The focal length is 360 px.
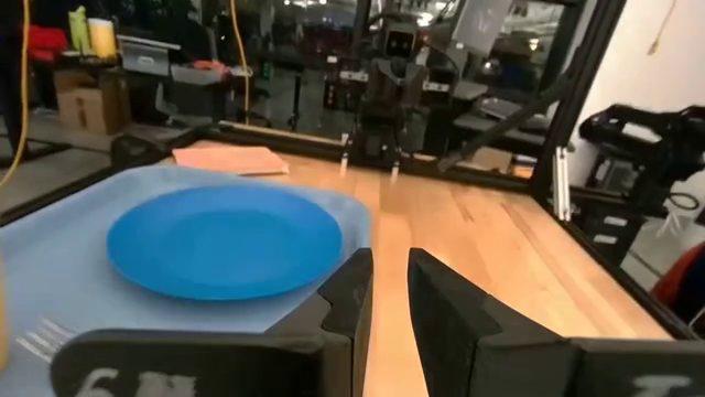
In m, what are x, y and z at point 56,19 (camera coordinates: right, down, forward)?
(-1.713, -1.050, 2.023)

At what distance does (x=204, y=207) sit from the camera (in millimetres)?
474

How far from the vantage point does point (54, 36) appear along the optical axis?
1918mm

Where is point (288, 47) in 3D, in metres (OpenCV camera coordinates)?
(-0.676, -1.545, 3.549)

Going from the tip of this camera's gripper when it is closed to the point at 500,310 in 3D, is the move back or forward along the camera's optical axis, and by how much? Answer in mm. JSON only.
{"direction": "back", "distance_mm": 42}

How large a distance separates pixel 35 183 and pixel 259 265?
94.12 inches

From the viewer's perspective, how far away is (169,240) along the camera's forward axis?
402 mm

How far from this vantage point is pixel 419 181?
740mm

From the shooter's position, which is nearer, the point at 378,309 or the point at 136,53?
the point at 378,309

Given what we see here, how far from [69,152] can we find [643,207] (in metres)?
3.19

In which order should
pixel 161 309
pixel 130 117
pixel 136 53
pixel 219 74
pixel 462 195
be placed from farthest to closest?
pixel 130 117
pixel 219 74
pixel 136 53
pixel 462 195
pixel 161 309

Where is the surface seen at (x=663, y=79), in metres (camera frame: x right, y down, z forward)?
(2.433, -0.970, 2.788)

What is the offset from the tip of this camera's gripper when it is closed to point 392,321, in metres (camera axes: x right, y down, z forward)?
(0.026, 0.096, 0.236)

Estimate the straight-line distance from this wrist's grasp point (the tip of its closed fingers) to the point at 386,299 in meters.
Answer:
0.28

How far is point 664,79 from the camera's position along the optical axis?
2784 millimetres

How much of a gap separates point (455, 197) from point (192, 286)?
502 mm

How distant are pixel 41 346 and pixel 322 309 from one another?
305 millimetres

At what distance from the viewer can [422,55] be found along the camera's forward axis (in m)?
0.56

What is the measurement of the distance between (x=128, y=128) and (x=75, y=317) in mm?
3530

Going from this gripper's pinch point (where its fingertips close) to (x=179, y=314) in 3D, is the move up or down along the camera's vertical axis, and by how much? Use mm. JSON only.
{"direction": "down", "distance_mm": 78}

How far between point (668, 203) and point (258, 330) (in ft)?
2.98

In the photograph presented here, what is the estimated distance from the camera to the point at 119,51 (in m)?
1.87

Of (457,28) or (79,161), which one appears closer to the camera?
(457,28)

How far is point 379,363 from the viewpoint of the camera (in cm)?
29.6

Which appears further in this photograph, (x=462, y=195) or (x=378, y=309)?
(x=462, y=195)

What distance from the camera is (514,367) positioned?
0.151ft

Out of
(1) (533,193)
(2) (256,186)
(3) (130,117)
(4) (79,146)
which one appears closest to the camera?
(2) (256,186)
